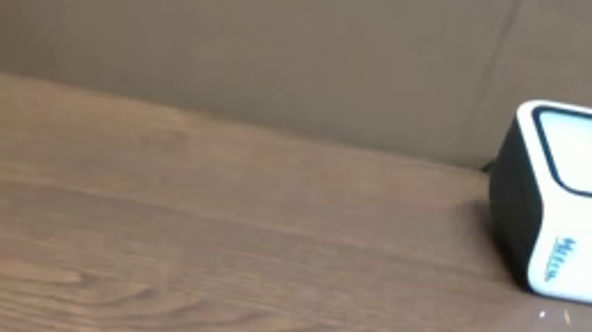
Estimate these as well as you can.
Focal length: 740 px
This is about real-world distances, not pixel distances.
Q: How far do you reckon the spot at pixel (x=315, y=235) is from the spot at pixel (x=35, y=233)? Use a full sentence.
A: The 3D distance between the spot at pixel (x=315, y=235) and the spot at pixel (x=35, y=233) comes to 179 millimeters.
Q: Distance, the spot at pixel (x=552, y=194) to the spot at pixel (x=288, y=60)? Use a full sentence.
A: From the spot at pixel (x=552, y=194) to the spot at pixel (x=288, y=60) it is 240 millimeters.
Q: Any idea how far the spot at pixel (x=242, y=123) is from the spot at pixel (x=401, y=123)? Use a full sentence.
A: A straight line from the spot at pixel (x=242, y=123) to the spot at pixel (x=401, y=123) would be 133 millimeters long.
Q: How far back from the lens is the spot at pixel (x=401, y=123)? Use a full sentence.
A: The depth of the spot at pixel (x=401, y=123) is 640 millimeters.
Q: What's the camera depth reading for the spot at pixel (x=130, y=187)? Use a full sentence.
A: The estimated depth of the spot at pixel (x=130, y=187) from the camera is 486 millimeters.
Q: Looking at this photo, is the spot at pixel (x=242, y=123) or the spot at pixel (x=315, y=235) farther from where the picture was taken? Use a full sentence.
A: Of the pair the spot at pixel (x=242, y=123) and the spot at pixel (x=315, y=235), the one farther out is the spot at pixel (x=242, y=123).
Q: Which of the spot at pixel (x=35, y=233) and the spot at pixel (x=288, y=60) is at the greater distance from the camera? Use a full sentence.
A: Out of the spot at pixel (x=35, y=233) and the spot at pixel (x=288, y=60), the one further from the camera is the spot at pixel (x=288, y=60).
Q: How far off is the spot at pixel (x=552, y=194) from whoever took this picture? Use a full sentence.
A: The estimated depth of the spot at pixel (x=552, y=194) from the camera is 477 millimeters.
